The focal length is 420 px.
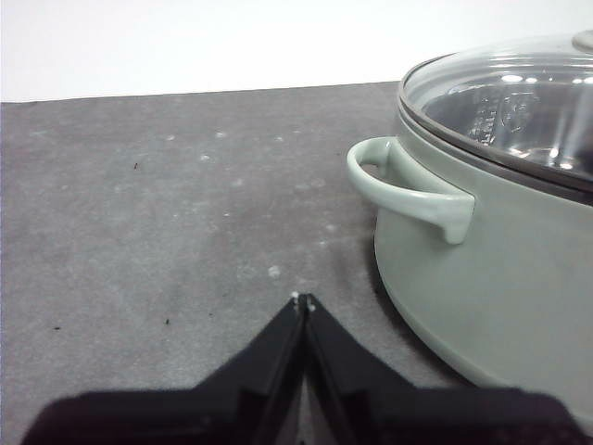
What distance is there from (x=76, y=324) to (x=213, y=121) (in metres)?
0.38

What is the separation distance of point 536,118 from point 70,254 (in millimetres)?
393

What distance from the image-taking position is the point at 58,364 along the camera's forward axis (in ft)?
0.86

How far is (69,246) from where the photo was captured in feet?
1.19

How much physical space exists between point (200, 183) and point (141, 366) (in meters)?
0.23

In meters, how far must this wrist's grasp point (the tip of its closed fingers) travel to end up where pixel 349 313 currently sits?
0.17

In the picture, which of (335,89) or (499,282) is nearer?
(499,282)

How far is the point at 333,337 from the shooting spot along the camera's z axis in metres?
0.10

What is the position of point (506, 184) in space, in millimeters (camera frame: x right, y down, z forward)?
(80, -15, 166)

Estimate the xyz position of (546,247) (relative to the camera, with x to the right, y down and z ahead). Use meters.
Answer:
(0.094, 0.009, 0.163)

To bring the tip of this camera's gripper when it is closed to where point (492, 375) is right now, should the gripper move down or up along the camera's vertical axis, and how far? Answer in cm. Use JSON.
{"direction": "down", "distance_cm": 4.6}

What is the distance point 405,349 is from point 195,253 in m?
0.18

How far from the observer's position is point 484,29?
73.3 cm

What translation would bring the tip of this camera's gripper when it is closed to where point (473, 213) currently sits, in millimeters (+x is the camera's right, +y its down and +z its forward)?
(73, -31, 49)

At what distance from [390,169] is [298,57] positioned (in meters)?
0.56

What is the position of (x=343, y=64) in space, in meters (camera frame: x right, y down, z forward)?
(0.069, -0.277, 0.735)

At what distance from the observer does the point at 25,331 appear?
0.934 ft

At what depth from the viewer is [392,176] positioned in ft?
0.75

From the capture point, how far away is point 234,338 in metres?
0.28

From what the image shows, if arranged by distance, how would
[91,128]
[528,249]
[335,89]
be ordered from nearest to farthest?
[528,249] < [91,128] < [335,89]

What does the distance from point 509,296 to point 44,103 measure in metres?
0.76

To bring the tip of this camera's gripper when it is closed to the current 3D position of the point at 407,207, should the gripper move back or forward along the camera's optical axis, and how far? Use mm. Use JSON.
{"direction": "forward", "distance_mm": 50}

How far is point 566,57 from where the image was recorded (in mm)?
313

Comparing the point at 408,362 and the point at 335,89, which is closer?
the point at 408,362

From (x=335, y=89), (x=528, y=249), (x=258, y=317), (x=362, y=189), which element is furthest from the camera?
(x=335, y=89)

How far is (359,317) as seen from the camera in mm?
288

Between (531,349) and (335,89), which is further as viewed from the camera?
(335,89)
